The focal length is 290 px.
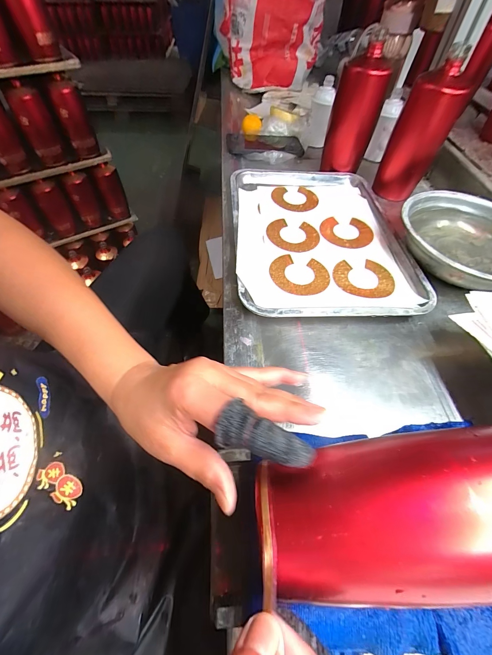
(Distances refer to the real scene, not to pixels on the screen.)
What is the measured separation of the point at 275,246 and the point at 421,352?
0.246m

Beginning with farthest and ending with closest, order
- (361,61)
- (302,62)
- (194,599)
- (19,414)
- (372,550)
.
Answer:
(302,62) > (361,61) > (194,599) > (19,414) > (372,550)

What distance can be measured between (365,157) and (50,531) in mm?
786

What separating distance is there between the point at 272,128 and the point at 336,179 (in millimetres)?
229

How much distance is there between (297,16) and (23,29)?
0.657 metres

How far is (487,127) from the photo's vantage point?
2.186 ft

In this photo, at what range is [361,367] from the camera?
0.326 m

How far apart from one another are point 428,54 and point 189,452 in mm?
926

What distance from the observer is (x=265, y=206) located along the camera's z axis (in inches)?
19.43

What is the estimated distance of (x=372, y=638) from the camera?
16.6cm

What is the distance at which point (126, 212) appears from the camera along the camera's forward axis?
3.509ft

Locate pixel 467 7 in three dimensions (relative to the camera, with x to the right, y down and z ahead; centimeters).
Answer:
(33.9, -49.1, 43.8)

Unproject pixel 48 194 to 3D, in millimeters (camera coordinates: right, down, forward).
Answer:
(-639, -431, 924)

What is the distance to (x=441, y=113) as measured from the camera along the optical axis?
437mm

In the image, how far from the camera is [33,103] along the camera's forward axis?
0.749 m

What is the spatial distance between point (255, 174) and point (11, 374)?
485mm

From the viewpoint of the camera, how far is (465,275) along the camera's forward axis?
375mm

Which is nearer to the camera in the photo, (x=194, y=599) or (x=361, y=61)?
(x=194, y=599)

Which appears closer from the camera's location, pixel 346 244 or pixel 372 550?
pixel 372 550

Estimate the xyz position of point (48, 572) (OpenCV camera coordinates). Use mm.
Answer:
(-128, 159, 185)

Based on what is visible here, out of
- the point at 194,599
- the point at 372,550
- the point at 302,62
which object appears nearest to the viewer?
the point at 372,550

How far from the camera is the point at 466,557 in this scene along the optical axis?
144 millimetres
